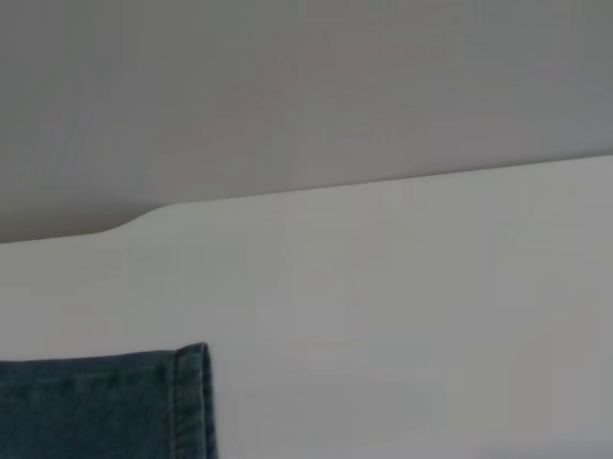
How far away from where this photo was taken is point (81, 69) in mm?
348

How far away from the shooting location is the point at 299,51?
0.346 m

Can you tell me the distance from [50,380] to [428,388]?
231mm

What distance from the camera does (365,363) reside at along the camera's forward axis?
353mm

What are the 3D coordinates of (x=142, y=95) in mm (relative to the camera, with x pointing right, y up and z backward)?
(-107, 85, -364)

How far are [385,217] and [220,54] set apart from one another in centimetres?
17.0

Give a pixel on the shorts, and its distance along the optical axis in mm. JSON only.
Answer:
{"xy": [187, 401], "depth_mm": 345}

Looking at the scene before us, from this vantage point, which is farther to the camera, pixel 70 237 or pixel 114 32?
pixel 70 237

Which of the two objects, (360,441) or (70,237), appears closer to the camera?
(360,441)

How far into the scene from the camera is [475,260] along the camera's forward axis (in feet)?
1.317

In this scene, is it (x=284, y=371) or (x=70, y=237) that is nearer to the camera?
(x=284, y=371)

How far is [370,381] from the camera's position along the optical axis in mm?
345

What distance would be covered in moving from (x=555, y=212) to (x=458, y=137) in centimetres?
9.1

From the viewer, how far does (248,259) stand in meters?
0.422

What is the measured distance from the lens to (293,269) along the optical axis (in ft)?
1.354

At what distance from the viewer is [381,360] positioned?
35.4cm

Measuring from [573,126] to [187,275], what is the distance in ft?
0.960

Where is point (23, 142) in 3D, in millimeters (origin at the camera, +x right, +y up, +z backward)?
(-193, 59, -390)
